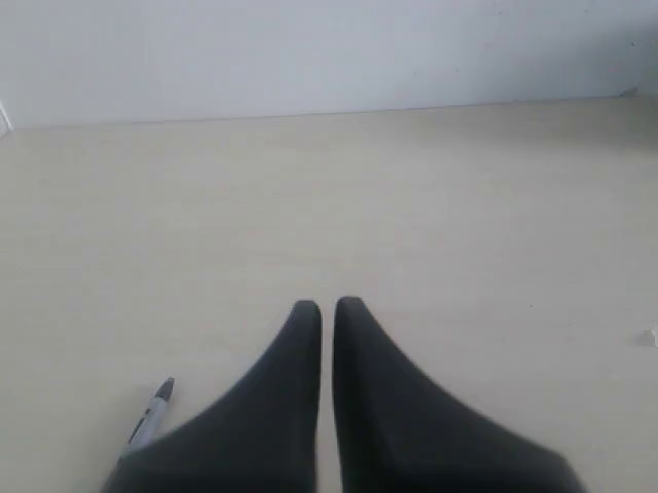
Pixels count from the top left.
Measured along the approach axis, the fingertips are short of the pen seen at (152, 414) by 15.2 cm.
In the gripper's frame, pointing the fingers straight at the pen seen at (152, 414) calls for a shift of 10.9 cm to the left and 14.9 cm down.
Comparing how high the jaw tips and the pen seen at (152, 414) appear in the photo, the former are higher.
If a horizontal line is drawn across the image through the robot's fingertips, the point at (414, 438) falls below it.
